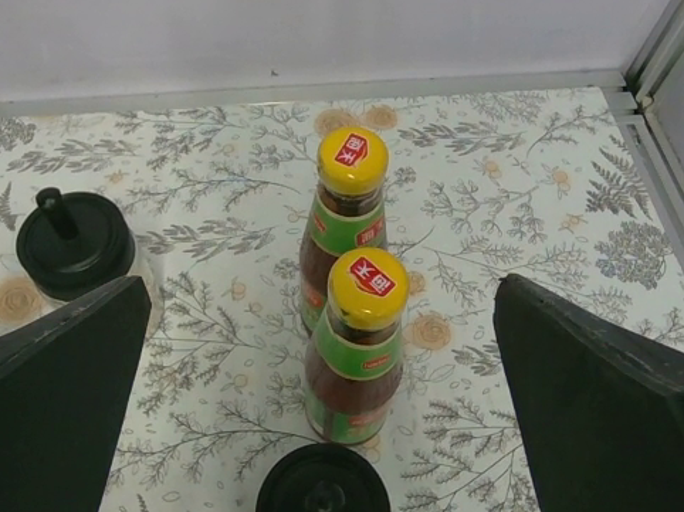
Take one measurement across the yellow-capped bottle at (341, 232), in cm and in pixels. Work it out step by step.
True span ≈ 4.2 cm
Edge pixels: (307, 226), (385, 240)
Apparent span = √((385 − 307)² + (240 − 226)²) = 79 px
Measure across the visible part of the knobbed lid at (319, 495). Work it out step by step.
True span ≈ 5.8 cm
Edge pixels: (258, 495), (386, 495)
Apparent span = 386 − 258 = 128 px
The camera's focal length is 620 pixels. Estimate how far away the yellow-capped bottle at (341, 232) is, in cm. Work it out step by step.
Depth = focal length × true span ÷ apparent span = 620 × 4.2 ÷ 79 = 33.0 cm
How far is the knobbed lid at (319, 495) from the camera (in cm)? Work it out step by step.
Depth = focal length × true span ÷ apparent span = 620 × 5.8 ÷ 128 = 28.1 cm
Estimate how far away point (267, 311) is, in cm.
44.6
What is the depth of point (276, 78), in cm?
57.7
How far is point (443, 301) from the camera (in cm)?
45.3
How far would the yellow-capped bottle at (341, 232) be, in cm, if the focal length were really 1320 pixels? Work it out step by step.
Depth = focal length × true span ÷ apparent span = 1320 × 4.2 ÷ 79 = 70.2 cm
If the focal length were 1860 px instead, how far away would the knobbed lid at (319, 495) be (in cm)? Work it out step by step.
Depth = focal length × true span ÷ apparent span = 1860 × 5.8 ÷ 128 = 84.3 cm
